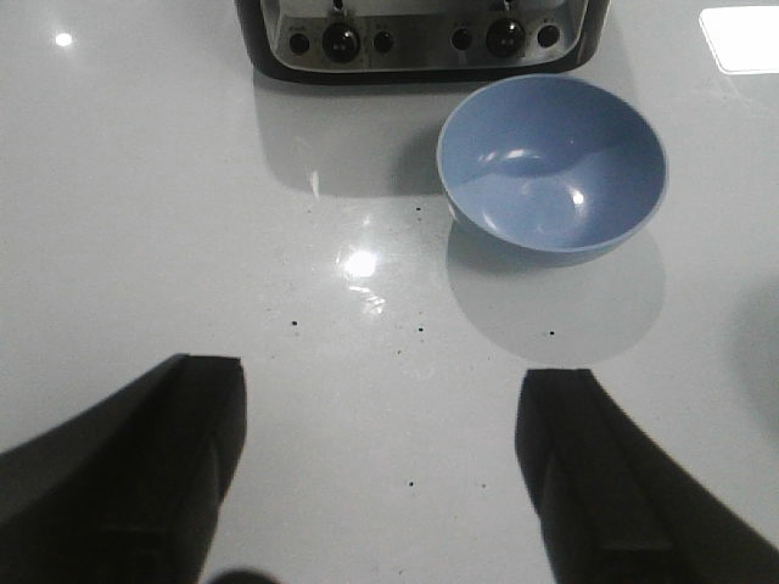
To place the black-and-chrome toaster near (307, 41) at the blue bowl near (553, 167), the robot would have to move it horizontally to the right in the image.
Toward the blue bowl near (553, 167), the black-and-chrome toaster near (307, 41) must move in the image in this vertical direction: down.
